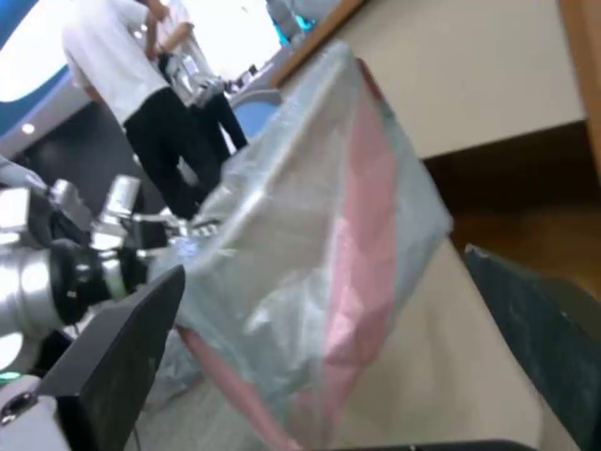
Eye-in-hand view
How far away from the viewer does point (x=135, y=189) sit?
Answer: 350 mm.
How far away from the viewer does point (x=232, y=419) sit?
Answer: 759 mm.
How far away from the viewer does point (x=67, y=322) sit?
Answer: 289 mm.
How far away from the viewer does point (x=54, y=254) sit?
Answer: 286 mm.
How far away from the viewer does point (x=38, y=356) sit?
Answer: 283 mm.
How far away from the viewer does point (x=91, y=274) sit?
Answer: 295 mm.
